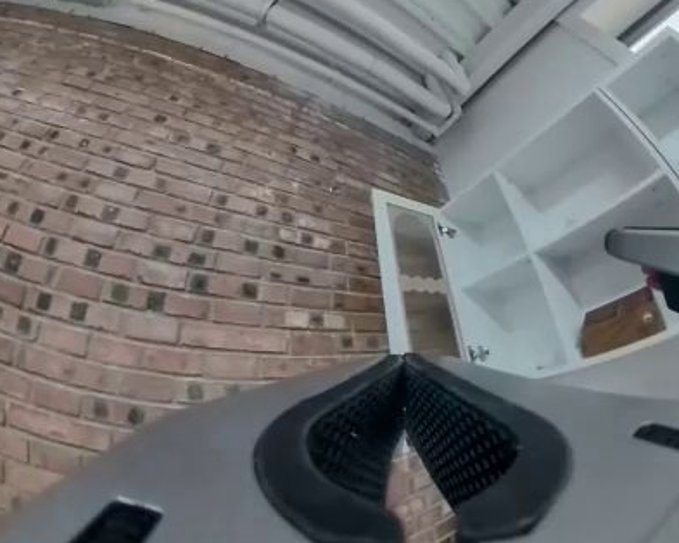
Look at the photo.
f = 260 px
### Order the spot at (x=365, y=405) and the spot at (x=332, y=338) by distance to the camera: which is closest?
a: the spot at (x=332, y=338) b: the spot at (x=365, y=405)
b

### distance camera the spot at (x=571, y=168)
a: 25.1 in b: 14.4 in c: 8.3 in
a

### Judging from the image, how far is the spot at (x=571, y=168) from the spot at (x=393, y=6)?
a: 93.0 in b: 47.1 in
b

